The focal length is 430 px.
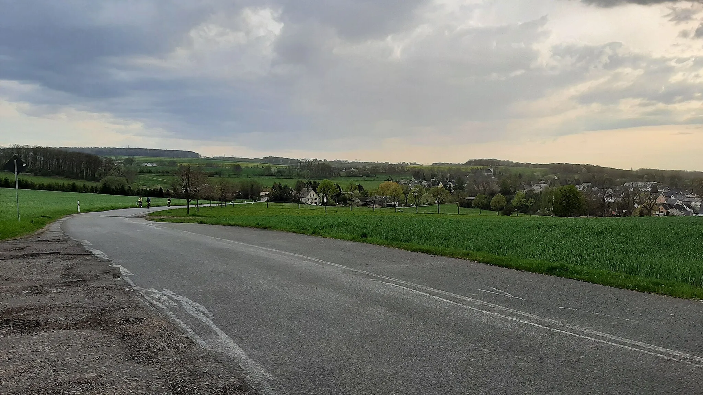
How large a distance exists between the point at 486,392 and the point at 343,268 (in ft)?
19.7

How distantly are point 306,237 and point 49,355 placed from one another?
1226 cm

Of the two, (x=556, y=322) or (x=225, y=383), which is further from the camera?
(x=556, y=322)

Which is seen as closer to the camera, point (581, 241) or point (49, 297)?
point (49, 297)

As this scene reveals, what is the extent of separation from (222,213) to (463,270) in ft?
158

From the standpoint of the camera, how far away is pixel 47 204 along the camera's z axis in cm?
5384

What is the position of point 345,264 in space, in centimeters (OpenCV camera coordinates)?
(-13, 158, 1006)

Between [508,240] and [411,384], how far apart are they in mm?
11076

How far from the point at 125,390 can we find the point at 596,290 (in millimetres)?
7443

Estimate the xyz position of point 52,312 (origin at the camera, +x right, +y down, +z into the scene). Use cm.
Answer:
(-421, 162, 605)

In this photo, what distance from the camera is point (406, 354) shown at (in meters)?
4.47

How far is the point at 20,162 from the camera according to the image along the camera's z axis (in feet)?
81.3

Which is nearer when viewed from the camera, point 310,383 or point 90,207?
point 310,383

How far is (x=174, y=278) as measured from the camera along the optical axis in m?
8.50

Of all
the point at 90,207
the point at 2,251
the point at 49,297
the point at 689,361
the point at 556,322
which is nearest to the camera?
the point at 689,361

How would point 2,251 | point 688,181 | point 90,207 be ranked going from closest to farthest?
point 2,251
point 90,207
point 688,181

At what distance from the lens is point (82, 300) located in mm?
6746

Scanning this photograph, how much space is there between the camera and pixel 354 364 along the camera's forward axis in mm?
4207

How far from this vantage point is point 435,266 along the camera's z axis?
9984mm

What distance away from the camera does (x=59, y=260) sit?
35.4 feet

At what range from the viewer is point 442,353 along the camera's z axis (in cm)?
449

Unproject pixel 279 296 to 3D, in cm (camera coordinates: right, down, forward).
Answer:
(-115, 160, 693)

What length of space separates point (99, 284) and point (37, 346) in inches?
138
